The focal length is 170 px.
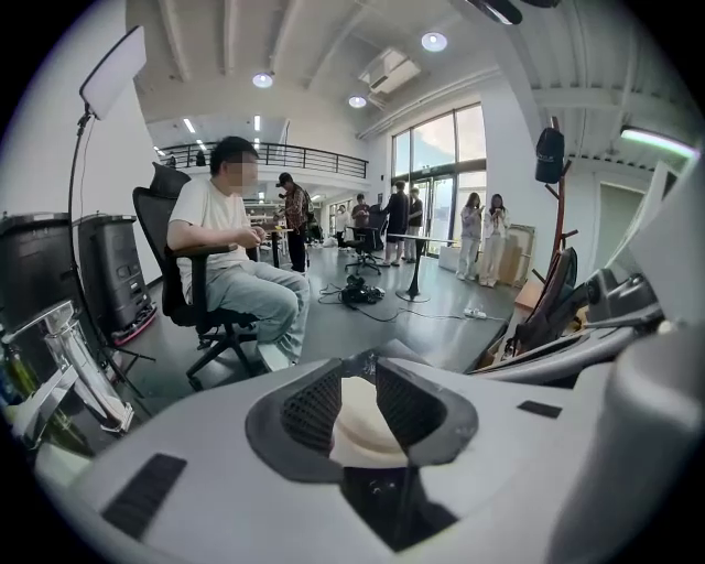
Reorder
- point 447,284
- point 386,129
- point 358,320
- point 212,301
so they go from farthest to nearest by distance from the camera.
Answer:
point 386,129
point 447,284
point 358,320
point 212,301

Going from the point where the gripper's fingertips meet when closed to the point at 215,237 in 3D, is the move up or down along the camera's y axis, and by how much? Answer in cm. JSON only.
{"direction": "up", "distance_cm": 21.2}

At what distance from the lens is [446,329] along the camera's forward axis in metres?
1.283

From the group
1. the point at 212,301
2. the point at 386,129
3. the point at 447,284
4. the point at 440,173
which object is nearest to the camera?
the point at 212,301

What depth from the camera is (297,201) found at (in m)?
2.182

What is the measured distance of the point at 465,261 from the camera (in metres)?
2.705

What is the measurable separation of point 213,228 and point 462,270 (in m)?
3.416

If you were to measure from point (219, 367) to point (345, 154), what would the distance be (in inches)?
277.94

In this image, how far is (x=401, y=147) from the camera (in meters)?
4.840

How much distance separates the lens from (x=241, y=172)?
2.011 feet

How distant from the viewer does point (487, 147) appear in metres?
2.503

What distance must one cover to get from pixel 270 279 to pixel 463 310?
1839 millimetres

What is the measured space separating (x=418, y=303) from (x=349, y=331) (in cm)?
89.6

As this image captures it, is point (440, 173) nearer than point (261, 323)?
No

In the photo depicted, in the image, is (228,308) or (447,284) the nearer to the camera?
(228,308)

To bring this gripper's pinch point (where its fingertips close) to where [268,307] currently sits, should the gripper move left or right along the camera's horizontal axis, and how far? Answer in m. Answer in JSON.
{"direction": "left", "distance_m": 0.354}

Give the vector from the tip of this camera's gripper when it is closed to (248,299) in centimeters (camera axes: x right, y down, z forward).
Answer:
(-43.2, 2.7, 48.3)

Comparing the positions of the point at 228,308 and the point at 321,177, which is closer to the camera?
the point at 228,308

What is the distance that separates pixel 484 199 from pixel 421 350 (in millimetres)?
4178

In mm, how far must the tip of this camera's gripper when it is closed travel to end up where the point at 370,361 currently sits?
184

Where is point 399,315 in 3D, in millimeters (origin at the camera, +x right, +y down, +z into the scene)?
(414, 345, 1519)

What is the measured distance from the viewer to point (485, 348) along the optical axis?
1.013 metres

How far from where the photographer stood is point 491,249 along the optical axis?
7.475 feet

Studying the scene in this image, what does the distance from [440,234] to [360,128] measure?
5.260 m

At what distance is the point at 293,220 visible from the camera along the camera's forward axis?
2.270 m

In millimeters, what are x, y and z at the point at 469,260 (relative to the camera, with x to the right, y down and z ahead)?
(2071, -335, 2660)

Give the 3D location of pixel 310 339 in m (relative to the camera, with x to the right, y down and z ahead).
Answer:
(-0.331, 0.447, 1.156)
